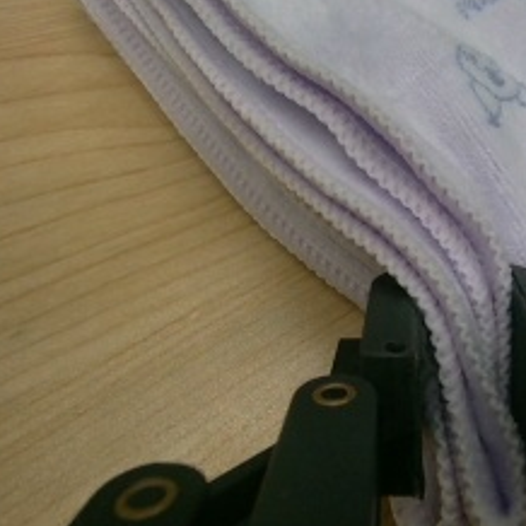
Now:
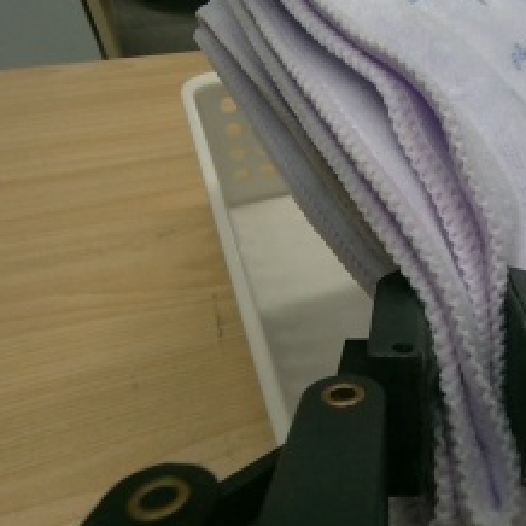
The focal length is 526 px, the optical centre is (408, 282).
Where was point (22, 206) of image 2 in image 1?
out of view
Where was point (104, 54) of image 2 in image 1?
out of view
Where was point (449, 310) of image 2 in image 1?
moved
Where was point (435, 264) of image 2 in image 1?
moved
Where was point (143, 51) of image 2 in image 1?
out of view
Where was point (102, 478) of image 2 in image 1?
out of view
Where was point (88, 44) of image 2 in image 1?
out of view
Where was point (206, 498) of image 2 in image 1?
on the gripper
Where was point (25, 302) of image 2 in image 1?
out of view
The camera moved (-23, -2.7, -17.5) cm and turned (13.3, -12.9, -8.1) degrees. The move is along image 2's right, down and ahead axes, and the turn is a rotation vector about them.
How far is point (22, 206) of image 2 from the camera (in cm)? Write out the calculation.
Match in image 1: out of view, so can't triangulate
Depth ≈ 31.3 cm
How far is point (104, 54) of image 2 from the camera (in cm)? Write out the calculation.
Match in image 1: out of view, so can't triangulate
Depth ≈ 124.1 cm
